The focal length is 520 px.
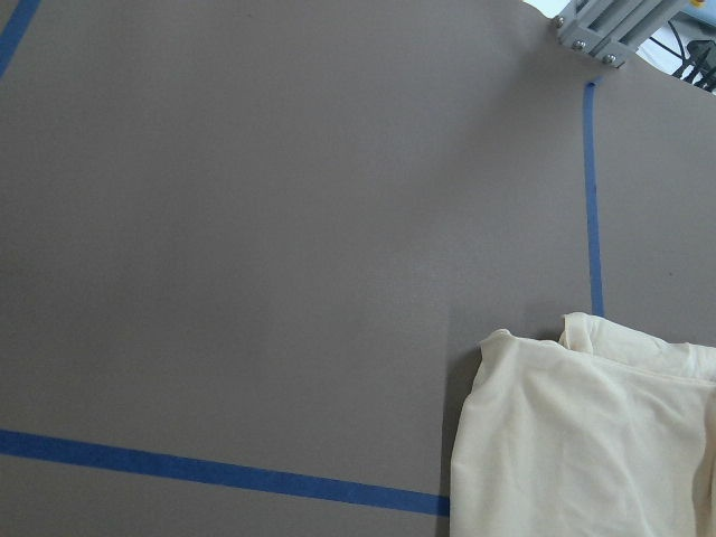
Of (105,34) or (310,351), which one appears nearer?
(310,351)

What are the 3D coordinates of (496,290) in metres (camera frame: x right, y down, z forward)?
(0.090, 0.012, 0.341)

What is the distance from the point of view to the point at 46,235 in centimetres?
25.8

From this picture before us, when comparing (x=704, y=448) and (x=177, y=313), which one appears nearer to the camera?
(x=177, y=313)

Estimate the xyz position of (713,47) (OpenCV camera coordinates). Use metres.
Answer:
(0.457, -0.289, 0.665)

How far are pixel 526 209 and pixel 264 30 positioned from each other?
0.713 feet

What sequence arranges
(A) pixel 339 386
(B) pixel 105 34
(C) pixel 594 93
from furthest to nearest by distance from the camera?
(C) pixel 594 93 → (B) pixel 105 34 → (A) pixel 339 386

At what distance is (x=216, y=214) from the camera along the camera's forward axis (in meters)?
0.29

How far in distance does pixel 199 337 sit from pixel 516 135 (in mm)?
272

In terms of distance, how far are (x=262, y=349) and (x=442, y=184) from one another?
167 millimetres

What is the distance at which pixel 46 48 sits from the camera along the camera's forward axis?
0.29 m

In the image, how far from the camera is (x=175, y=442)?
0.810 ft

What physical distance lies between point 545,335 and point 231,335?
0.20m

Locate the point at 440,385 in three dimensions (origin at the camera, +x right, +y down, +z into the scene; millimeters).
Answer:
(48, 67, 305)

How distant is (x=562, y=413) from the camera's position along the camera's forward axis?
300 mm

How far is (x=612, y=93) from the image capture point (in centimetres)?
44.7

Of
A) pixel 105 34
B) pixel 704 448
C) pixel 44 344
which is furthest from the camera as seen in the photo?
pixel 704 448

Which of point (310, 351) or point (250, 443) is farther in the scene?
point (310, 351)

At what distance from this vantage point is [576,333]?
12.78 inches

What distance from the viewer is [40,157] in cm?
27.0

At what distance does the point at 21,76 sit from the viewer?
0.28m

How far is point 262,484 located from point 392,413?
79mm

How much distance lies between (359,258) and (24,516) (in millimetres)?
204
